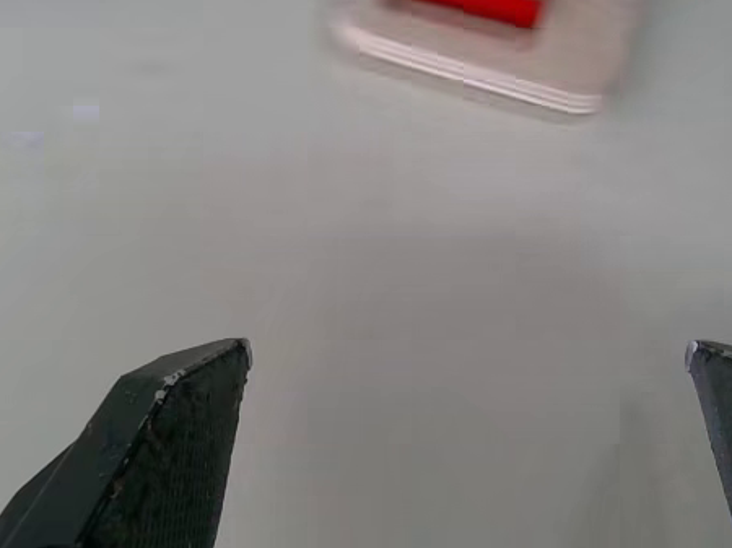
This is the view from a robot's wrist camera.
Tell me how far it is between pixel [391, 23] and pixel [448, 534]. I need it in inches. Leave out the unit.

3.9

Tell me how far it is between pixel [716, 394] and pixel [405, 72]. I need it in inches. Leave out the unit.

3.4

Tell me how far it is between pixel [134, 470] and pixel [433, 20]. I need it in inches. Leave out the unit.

4.2

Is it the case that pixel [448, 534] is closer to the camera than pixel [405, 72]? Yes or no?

yes

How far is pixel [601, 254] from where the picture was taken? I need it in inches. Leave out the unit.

4.6

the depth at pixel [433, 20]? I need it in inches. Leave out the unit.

5.2

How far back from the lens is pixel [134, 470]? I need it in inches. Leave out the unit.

2.5

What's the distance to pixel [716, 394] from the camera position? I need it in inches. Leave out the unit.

3.5

